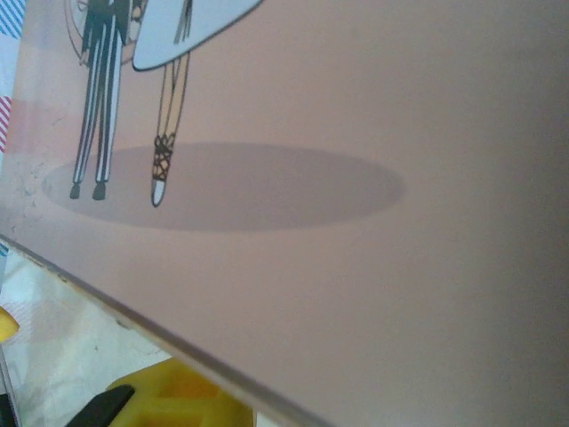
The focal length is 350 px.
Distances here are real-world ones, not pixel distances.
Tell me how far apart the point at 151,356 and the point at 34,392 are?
0.263 m

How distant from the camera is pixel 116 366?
9.54 inches

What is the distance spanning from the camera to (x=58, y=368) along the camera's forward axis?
0.325 meters

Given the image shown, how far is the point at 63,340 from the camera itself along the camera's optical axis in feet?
1.060

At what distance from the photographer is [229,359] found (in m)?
0.072

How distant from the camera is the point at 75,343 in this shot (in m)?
0.302

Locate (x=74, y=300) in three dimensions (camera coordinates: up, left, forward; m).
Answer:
(-0.077, 0.186, 0.313)

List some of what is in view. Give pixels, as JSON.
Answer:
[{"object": "box lid", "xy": [312, 179]}]

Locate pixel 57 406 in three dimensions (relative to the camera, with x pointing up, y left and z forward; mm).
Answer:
(-175, 204, 317)

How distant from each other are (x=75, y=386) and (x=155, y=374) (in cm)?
29.3

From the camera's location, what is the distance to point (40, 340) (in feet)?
1.229

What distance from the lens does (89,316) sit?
11.26 inches

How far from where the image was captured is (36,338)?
385mm
